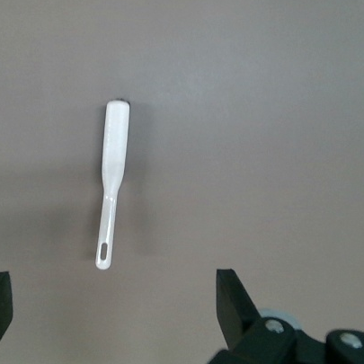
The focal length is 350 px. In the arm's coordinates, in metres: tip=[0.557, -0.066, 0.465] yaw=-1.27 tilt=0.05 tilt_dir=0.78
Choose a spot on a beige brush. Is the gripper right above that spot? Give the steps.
Beige brush: at (114, 175)
Spot straight below the gripper: (135, 164)
Gap right in the image: about -0.033 m
Gap up in the image: about -0.013 m
Image right, in the arm's axes = (cos(yaw), sin(yaw)) = (cos(-1.27), sin(-1.27)) = (0.296, -0.955)
Image up, in the arm's axes = (-sin(yaw), cos(yaw)) = (0.955, 0.296)
Move = gap right * image right + gap up * image up = -0.033 * (0.296, -0.955) + (-0.013) * (0.955, 0.296) = (-0.022, 0.028) m
Target = tip + move = (0.557, -0.066) + (-0.022, 0.028) = (0.535, -0.038) m
Distance to move = sqrt((-0.022)^2 + 0.028^2) = 0.036 m
Lined up (within 0.02 m)? 0.036 >= 0.02, so no
